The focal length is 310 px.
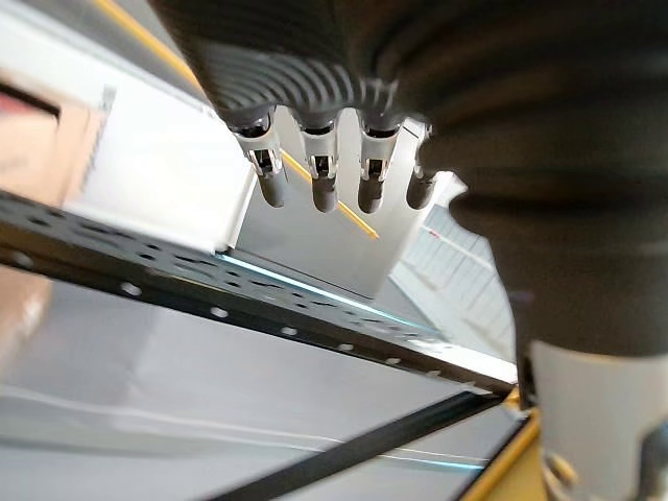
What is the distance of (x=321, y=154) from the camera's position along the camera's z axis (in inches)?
5.96

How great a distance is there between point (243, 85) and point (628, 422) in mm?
106

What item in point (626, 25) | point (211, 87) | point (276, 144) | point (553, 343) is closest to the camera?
point (626, 25)

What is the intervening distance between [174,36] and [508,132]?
2.74 inches

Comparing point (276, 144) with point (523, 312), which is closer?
point (523, 312)

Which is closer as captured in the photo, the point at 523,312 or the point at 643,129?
the point at 643,129

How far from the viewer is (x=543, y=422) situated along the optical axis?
70 millimetres

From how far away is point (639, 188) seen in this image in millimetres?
43

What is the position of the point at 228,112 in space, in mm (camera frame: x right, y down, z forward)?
(-34, -43, 92)

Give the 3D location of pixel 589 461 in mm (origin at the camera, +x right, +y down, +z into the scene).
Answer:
(47, 39, 60)

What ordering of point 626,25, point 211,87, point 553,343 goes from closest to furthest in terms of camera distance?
point 626,25 → point 553,343 → point 211,87

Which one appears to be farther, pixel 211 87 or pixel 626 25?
pixel 211 87

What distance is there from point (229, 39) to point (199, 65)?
0.014m

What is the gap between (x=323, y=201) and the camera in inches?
7.84

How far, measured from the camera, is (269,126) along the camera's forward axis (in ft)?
0.380

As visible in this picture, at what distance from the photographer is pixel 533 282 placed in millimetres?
58

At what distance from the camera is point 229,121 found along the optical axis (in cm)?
9.8

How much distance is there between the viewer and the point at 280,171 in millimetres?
165

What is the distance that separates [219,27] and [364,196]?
0.464ft

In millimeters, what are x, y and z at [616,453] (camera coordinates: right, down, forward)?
(49, 35, 56)

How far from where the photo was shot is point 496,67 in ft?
0.148

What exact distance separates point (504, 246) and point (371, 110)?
48 mm
